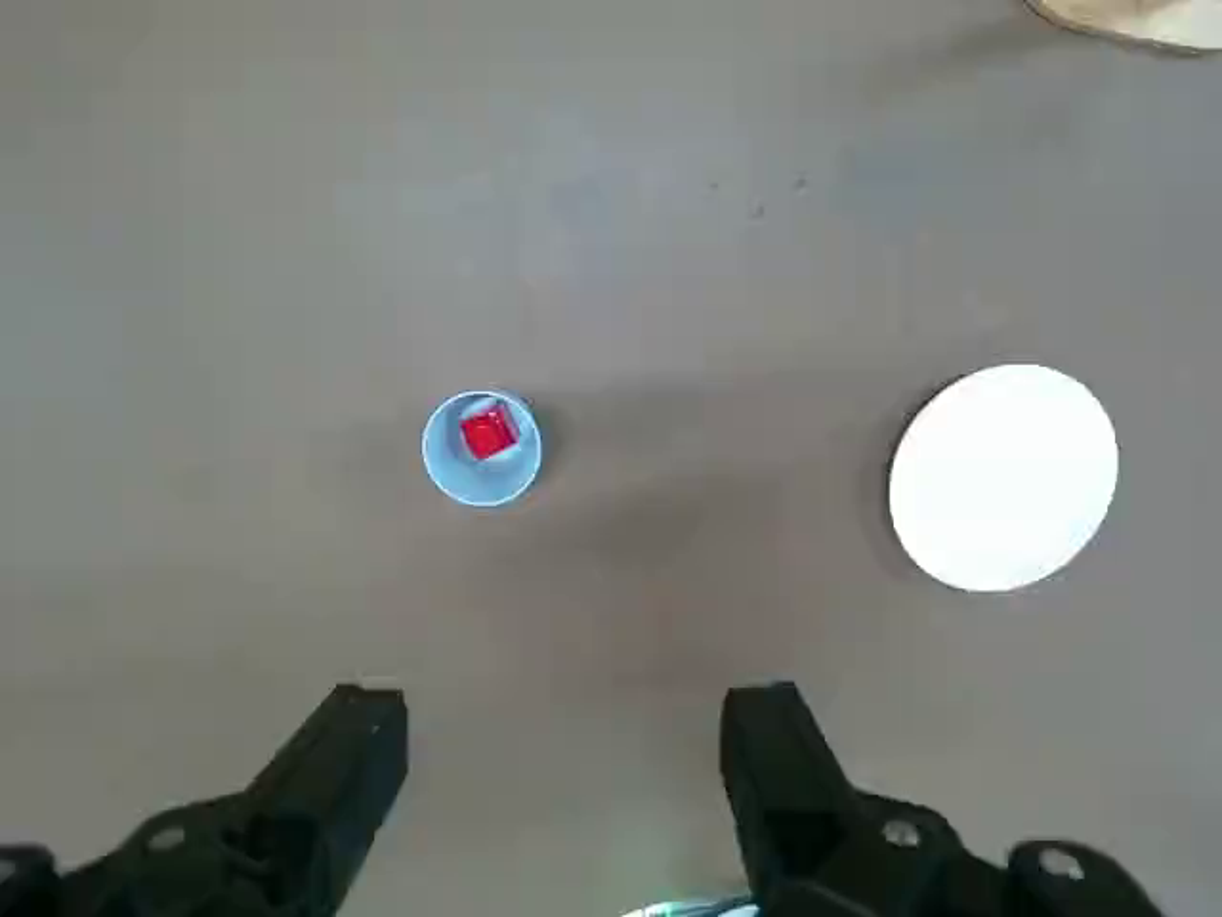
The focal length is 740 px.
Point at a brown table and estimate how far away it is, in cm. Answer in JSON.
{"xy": [230, 230], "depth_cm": 51.5}
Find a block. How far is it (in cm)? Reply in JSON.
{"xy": [489, 432], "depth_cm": 51.0}
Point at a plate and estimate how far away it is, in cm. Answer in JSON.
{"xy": [1003, 476], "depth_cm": 58.1}
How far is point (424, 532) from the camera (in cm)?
57.6
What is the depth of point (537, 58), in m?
0.50
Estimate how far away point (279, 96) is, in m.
0.50
